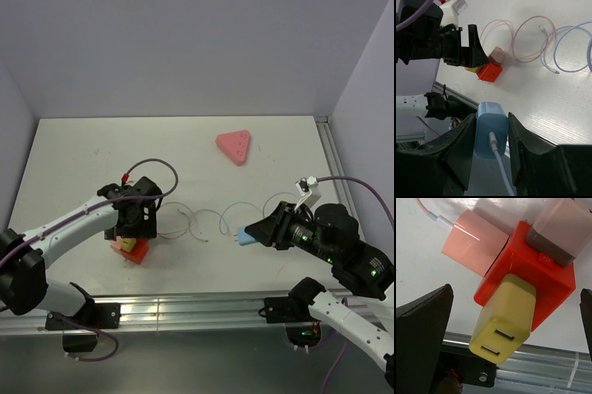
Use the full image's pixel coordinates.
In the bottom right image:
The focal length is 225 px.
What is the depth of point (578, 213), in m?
0.152
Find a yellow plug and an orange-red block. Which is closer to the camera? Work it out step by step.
Yellow plug: pixel (503, 319), depth ≈ 12.6 cm
Orange-red block: pixel (537, 281), depth ≈ 16.0 cm
Depths: 12.6 < 16.0
Closer to the camera: yellow plug
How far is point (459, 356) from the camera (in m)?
0.304
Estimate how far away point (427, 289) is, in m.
0.260
